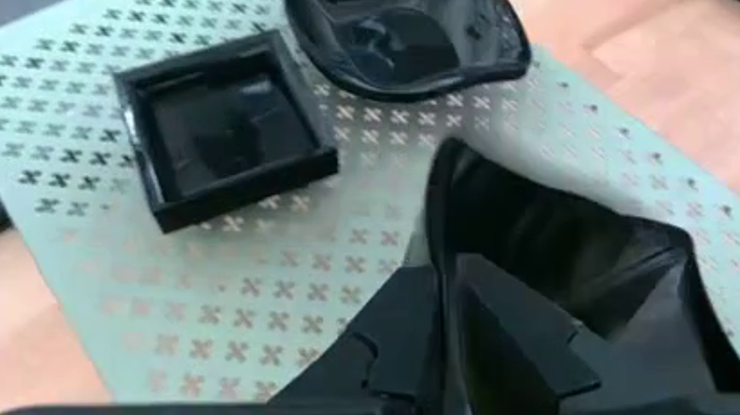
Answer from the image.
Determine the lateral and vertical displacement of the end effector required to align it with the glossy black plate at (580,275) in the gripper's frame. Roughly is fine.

right by 2 in, then down by 2 in

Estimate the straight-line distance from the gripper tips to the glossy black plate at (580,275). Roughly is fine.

4 in

